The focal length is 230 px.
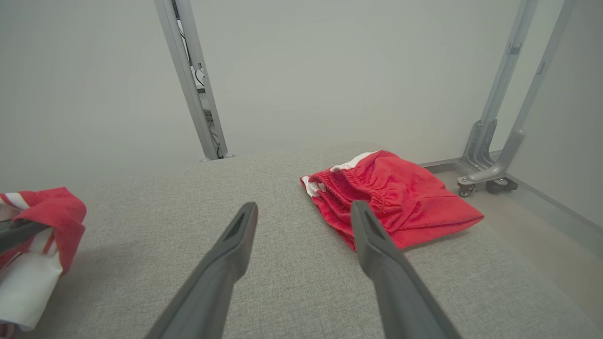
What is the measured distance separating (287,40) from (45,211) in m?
0.618

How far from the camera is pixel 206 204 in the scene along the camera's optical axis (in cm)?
30.6

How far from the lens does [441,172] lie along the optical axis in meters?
1.006

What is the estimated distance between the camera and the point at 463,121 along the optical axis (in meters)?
0.872

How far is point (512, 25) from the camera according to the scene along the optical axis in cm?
69.7

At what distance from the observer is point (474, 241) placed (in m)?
0.239

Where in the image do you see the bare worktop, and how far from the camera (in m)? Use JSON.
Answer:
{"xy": [302, 292], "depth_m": 0.200}

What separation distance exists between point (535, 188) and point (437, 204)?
77.3cm

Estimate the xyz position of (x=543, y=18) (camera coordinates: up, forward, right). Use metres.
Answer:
(0.520, 0.642, 0.743)

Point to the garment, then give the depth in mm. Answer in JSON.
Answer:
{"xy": [56, 207], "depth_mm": 174}

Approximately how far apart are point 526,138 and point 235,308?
99.8 centimetres

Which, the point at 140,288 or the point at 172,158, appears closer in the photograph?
the point at 140,288

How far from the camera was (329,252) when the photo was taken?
0.233 metres

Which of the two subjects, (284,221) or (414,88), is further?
(414,88)

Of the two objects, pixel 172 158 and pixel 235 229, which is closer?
pixel 235 229

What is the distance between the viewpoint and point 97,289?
207 millimetres

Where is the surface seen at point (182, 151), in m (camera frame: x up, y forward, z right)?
(0.113, 0.699, -0.358)

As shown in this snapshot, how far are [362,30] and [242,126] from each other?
43.5 centimetres

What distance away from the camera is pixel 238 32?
57.1 cm
